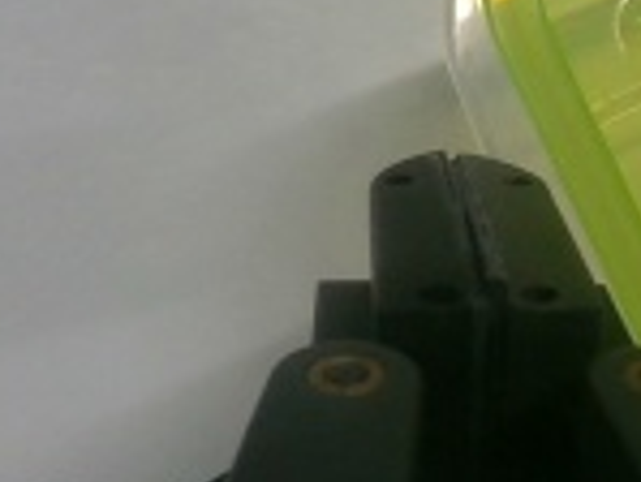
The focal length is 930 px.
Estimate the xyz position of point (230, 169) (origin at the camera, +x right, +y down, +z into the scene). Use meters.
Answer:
(-0.013, -0.010, 0.139)

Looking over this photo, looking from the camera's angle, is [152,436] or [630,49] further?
[630,49]

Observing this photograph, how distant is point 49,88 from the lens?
0.14m

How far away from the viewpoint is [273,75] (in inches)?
5.62

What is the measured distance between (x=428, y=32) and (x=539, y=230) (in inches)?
2.28

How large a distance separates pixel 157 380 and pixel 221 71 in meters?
0.05

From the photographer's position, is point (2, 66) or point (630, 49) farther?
point (630, 49)

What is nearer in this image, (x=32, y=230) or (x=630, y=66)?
(x=32, y=230)

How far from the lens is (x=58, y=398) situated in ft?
0.43

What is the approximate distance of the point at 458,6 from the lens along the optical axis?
0.483 feet

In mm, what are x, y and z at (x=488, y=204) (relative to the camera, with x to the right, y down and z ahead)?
(19, -4, 106)

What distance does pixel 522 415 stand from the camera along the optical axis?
0.09 metres

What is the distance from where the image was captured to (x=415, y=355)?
8.6cm

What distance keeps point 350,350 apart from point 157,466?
2.28 inches

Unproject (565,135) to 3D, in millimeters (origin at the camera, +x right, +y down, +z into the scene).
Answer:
(38, -16, 142)

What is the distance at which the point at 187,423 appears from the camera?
5.23 inches

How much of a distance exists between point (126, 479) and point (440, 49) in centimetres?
7.9

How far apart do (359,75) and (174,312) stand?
4.6 cm

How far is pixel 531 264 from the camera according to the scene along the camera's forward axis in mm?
91

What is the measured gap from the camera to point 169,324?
0.440 feet

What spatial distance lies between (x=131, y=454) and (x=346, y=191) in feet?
0.16
